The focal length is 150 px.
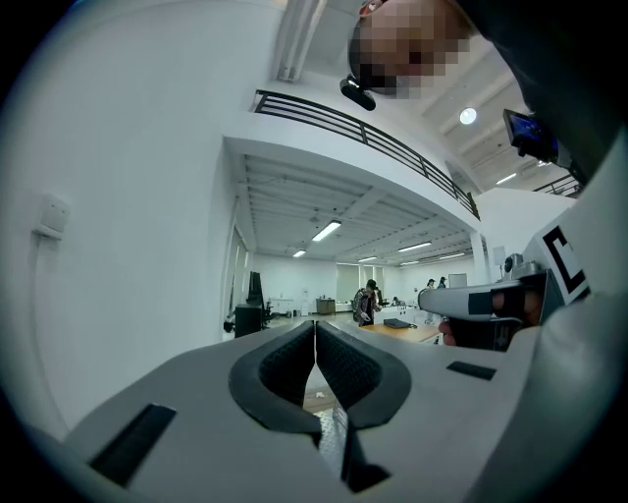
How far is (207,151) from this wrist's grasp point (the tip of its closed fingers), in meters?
1.33

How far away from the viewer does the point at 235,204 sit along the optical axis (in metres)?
2.03

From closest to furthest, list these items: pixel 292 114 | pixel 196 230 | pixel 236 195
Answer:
pixel 196 230, pixel 292 114, pixel 236 195

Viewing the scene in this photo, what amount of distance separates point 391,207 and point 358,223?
923 mm

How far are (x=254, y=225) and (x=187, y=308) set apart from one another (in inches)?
123.73

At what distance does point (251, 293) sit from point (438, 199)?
229.07 inches

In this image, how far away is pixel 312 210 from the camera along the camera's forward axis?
2923mm

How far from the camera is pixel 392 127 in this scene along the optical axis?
262.5cm

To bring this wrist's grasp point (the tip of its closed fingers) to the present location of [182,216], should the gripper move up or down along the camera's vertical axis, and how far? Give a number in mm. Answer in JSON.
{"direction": "up", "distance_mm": 265}

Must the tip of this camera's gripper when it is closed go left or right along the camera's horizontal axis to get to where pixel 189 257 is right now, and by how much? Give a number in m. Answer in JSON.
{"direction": "left", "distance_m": 0.900}

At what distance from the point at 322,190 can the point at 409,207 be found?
1.80 metres

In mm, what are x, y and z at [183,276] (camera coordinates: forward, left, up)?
(813, 879, -174)

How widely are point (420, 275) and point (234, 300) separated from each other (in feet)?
25.09

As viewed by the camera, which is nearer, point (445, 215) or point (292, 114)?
point (292, 114)

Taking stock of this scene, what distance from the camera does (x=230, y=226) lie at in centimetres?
196.0

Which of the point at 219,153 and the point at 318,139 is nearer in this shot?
the point at 219,153

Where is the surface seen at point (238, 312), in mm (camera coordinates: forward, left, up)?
(2052, 1148, -956)

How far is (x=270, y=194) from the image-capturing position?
237.3cm

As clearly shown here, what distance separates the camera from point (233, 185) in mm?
1718

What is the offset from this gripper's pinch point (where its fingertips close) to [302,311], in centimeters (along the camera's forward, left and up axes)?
(593.6, 46.3, -254.8)

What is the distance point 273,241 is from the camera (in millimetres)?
5056

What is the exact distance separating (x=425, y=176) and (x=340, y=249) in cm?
390.5

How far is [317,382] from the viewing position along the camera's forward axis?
1.74 metres

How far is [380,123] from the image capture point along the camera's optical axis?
2.49 m

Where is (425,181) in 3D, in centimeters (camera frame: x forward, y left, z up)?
(191.1, -179.0, 111.7)

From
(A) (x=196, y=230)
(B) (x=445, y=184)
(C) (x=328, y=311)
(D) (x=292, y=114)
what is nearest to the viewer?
(A) (x=196, y=230)

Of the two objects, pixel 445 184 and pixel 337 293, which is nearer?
pixel 445 184
